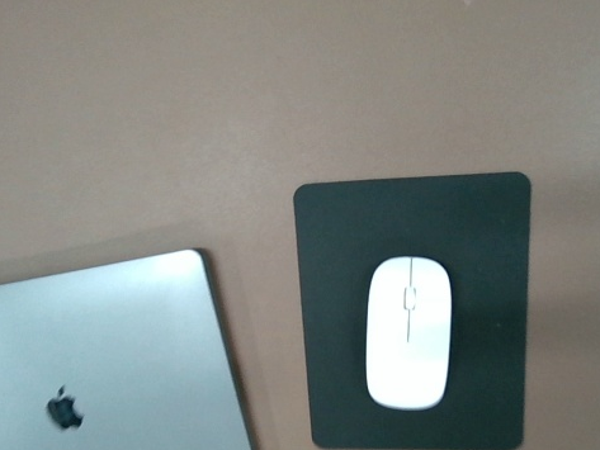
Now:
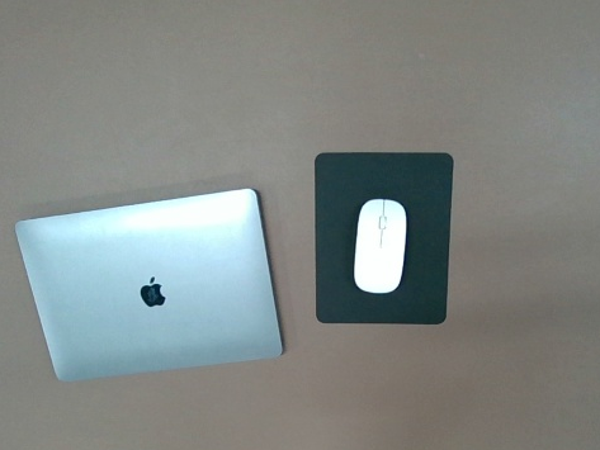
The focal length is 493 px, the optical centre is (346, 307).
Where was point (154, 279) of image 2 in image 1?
[63, 390]
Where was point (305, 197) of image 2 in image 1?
[281, 257]
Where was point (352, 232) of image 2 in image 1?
[360, 312]
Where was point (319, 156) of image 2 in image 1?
[300, 190]
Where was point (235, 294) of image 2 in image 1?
[183, 411]
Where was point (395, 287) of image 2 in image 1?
[436, 398]
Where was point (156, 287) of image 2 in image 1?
[68, 401]
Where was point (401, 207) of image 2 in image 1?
[441, 268]
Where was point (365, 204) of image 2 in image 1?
[381, 267]
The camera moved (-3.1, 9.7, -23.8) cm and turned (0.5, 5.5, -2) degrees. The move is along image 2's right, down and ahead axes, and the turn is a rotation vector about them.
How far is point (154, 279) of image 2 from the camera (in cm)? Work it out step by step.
In image 1: (63, 390)
Lens distortion: small
With the camera's turn undone = (63, 390) rotated by (-0.5, -5.5, 2) degrees = (-7, 388)
Parallax in x = -7 − 154 = -161 px
Pixels from centre = -7 − 346 = -353 px
Depth = (focal length × move right − pixels from centre × move ahead) / parallax = (493 × (-3.1) − (-353) × (-23.8)) / (-161) = (-1528.3 − 8401.4) / (-161) = -9929.7 / (-161) = 61.7 cm
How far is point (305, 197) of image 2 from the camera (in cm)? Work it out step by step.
In image 1: (281, 257)
Lens distortion: small
With the camera's turn undone = (281, 257) rotated by (-0.5, -5.5, 2) degrees = (234, 257)
Parallax in x = 234 − 305 = -71 px
Pixels from centre = 234 − 346 = -112 px
Depth = (focal length × move right − pixels from centre × move ahead) / parallax = (493 × (-3.1) − (-112) × (-23.8)) / (-71) = (-1528.3 − 2665.6) / (-71) = -4193.9 / (-71) = 59.1 cm
